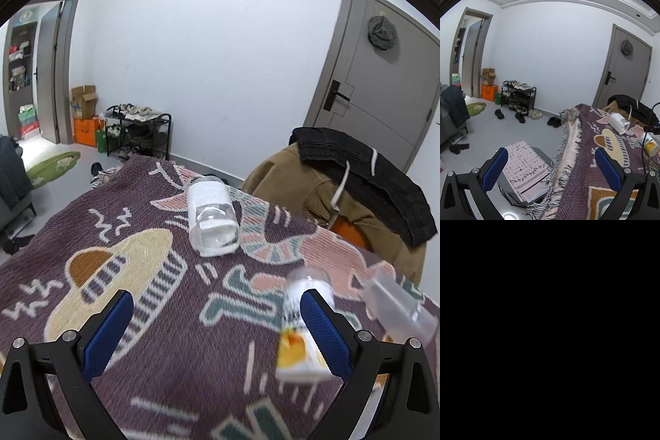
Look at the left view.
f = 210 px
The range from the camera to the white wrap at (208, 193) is 27.7 cm.
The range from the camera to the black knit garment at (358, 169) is 44.6 cm.
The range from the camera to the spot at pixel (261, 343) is 20.3 cm.
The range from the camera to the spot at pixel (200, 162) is 181.2 cm.
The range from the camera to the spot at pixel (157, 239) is 28.5 cm.
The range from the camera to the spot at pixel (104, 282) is 21.7 cm.
